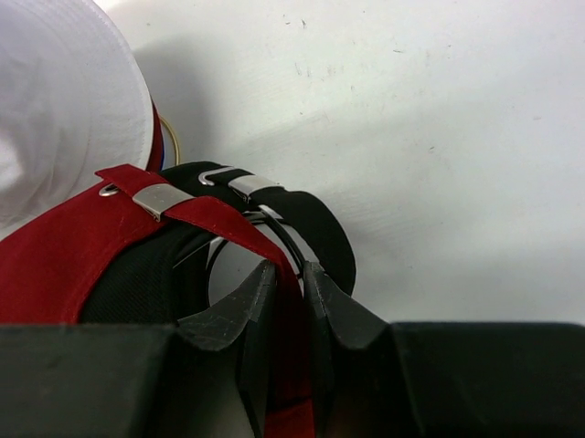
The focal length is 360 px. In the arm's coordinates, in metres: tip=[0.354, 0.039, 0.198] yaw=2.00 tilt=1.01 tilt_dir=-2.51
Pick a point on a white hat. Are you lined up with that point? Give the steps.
White hat: pixel (76, 107)
Where the gripper would land if lowered straight down: (283, 263)
Offset right in the image ≈ -0.169 m
Offset up in the image ≈ 0.106 m
Image right, in the arm's axes = (cos(yaw), sin(yaw)) = (cos(2.00), sin(2.00)) = (-0.416, 0.909)
Image up, in the arm's axes = (-sin(yaw), cos(yaw)) = (-0.909, -0.416)
Move = offset right × image right + offset up × image up = -0.169 × (-0.416, 0.909) + 0.106 × (-0.909, -0.416) = (-0.026, -0.198) m
Target = tip + move = (0.354, 0.039) + (-0.026, -0.198) = (0.328, -0.159) m
Length of the move = √((-0.026)² + (-0.198)²) = 0.200 m
Lined up (within 0.02 m)? 0.200 ≥ 0.02, so no
